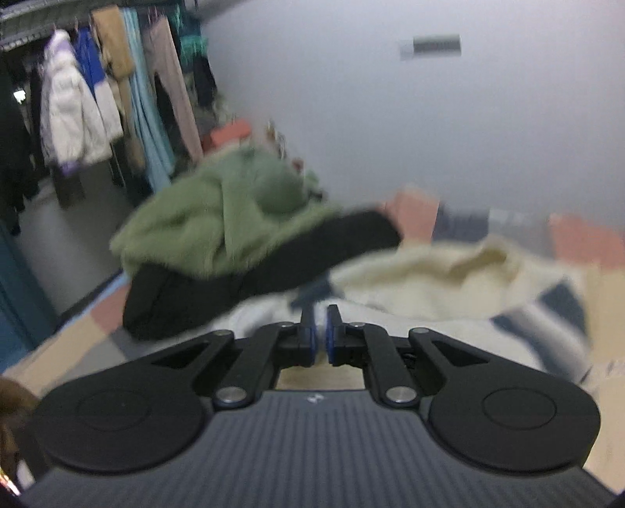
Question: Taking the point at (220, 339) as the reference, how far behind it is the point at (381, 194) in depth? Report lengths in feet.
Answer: 5.6

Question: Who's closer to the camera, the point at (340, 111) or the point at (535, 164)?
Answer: point at (535, 164)

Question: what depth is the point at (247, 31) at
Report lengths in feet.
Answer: 5.2

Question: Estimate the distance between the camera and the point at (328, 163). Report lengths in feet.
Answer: 6.1

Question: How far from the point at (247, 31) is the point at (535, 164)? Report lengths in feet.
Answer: 6.5

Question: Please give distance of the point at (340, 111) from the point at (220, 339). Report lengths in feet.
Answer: 5.7

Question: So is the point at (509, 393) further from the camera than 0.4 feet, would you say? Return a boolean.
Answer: false

